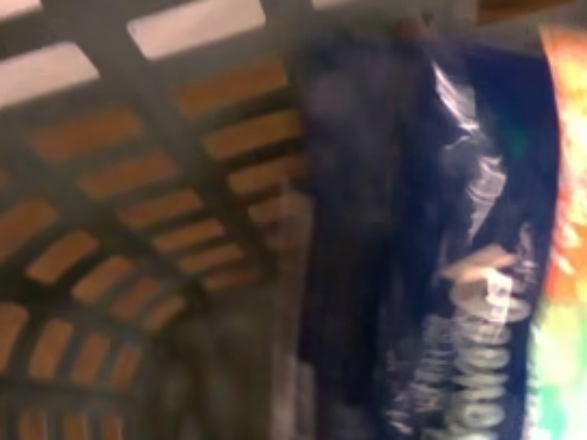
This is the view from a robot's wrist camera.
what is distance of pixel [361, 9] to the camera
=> I'd say 15.4 cm.
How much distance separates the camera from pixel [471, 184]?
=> Roughly 13.7 cm from the viewpoint.
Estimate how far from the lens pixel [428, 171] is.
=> I'd estimate 13.7 cm.
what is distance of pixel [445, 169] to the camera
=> 13.7 cm from the camera.
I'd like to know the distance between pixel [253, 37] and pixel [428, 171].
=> It comes to 4.9 cm.
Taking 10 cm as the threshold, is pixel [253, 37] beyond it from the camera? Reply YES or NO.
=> YES.
